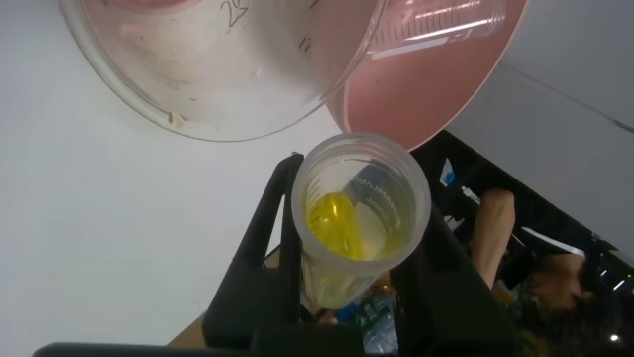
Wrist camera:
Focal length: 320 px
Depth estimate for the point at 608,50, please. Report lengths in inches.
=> 10.2in
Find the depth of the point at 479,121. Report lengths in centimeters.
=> 53.7cm
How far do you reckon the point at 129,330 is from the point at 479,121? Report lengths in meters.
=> 0.568m
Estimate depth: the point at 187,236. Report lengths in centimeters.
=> 27.2cm
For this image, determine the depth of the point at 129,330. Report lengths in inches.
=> 12.3in
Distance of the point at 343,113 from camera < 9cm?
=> no
